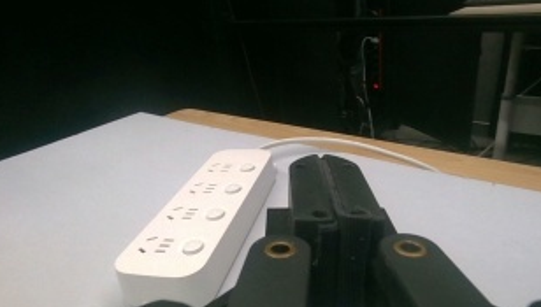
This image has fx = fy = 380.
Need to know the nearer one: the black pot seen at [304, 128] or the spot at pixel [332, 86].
No black pot in this image.

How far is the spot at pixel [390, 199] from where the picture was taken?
Approx. 363 millimetres.

